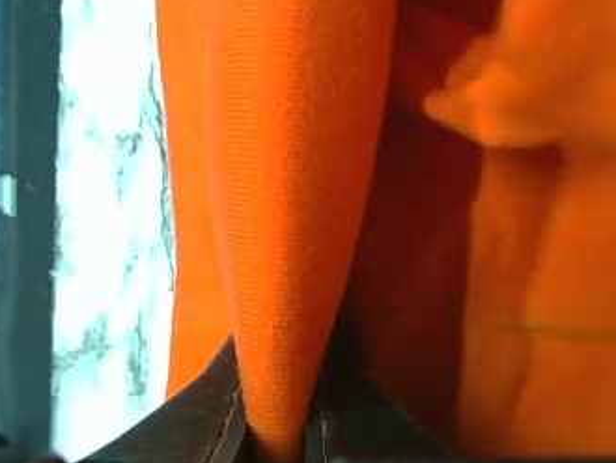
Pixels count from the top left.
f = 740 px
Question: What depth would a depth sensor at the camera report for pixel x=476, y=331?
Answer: About 11.1 centimetres.

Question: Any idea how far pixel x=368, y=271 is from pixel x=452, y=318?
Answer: About 1.5 centimetres.

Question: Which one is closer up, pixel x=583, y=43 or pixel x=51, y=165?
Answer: Pixel x=583, y=43.

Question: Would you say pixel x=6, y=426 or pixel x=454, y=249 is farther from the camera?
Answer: Pixel x=6, y=426.

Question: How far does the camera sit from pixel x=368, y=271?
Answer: About 11.9 centimetres.

